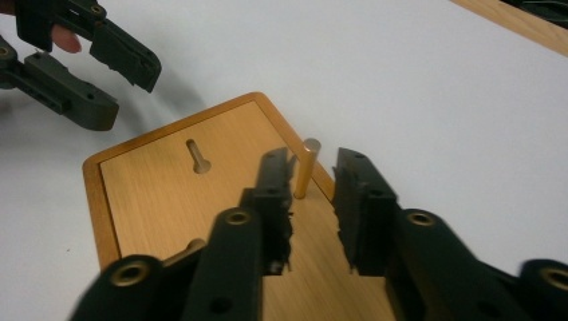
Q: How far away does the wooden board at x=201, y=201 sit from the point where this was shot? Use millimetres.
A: 151 mm.
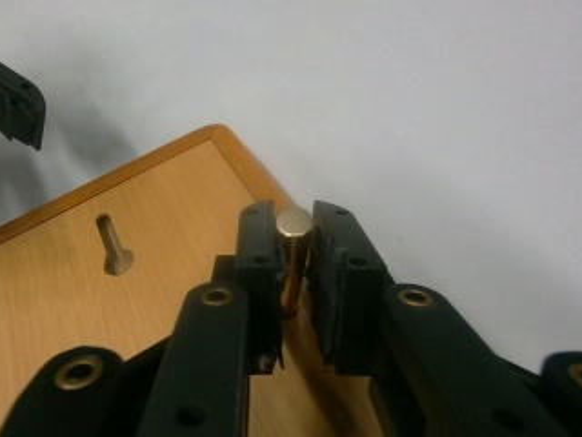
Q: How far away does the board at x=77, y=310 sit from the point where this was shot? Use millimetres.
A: 114 mm.
